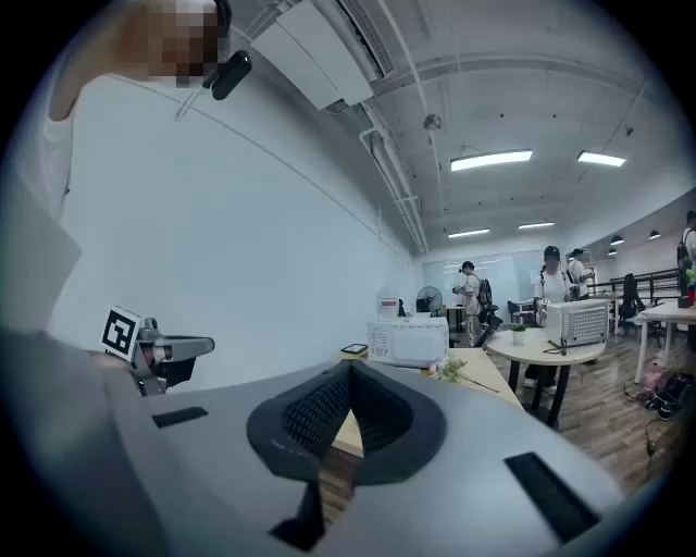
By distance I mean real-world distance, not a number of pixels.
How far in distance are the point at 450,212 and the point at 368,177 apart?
350.7 cm

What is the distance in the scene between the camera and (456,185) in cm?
323.4

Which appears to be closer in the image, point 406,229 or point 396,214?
point 396,214

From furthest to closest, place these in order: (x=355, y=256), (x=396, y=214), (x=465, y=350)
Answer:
(x=396, y=214) > (x=355, y=256) > (x=465, y=350)

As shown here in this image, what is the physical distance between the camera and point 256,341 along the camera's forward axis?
76.4 cm

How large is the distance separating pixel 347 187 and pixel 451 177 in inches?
112.30

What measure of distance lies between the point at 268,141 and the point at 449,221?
5.630 m

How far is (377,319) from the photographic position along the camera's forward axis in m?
2.248

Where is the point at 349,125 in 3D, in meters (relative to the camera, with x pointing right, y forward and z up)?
(0.002, 1.885, 2.240)

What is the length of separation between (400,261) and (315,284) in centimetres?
306.0

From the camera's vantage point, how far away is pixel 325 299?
4.309 feet

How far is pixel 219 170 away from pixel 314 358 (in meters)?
1.322

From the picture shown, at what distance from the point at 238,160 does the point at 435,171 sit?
3653 millimetres

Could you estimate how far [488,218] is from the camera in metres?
4.291

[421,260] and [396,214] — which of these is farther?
[421,260]

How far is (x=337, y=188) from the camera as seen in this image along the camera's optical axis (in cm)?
166.0

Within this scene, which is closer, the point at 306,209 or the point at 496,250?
the point at 306,209

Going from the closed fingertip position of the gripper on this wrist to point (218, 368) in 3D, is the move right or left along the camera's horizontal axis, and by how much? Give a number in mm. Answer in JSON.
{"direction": "left", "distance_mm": 588}

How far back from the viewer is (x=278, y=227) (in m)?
0.968

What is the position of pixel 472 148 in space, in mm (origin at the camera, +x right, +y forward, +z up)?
(2216, 2061, 2342)

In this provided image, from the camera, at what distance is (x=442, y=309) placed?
16.612 feet

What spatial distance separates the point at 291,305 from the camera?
3.318ft

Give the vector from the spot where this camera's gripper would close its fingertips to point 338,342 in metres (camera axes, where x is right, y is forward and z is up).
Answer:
(-0.089, 1.295, -0.516)

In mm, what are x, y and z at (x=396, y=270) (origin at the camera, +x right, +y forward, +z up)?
(995, 3394, 169)

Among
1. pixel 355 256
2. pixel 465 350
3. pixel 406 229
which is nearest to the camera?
pixel 465 350

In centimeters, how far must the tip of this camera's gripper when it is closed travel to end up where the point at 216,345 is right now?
79.9

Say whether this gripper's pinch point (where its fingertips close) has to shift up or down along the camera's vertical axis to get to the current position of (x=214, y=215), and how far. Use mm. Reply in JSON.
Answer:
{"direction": "up", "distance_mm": 350}
